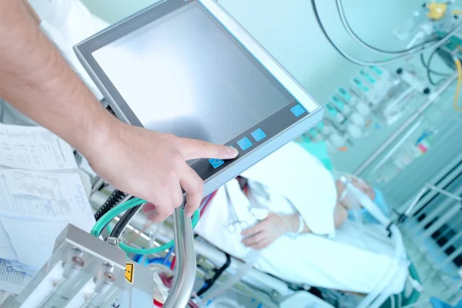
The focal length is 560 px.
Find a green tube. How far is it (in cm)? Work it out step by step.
Position in the image: (124, 209)
Edges: (97, 221), (193, 227)
Size in pixels = √((193 − 97)² + (227 − 221)²) = 96 px
Physical size ≈ 16.7 cm
Distance from the camera = focal length × physical size ÷ size in pixels = 560 × 16.7 ÷ 96 = 97.4 cm
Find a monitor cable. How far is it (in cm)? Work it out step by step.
Position in the image: (123, 222)
Edges: (108, 241), (141, 204)
Size in pixels = √((141 − 108)² + (241 − 204)²) = 50 px
Physical size ≈ 9.2 cm
Distance from the camera = focal length × physical size ÷ size in pixels = 560 × 9.2 ÷ 50 = 103.0 cm
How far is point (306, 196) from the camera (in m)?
1.402
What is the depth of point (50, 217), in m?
1.150
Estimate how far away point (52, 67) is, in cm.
80.0
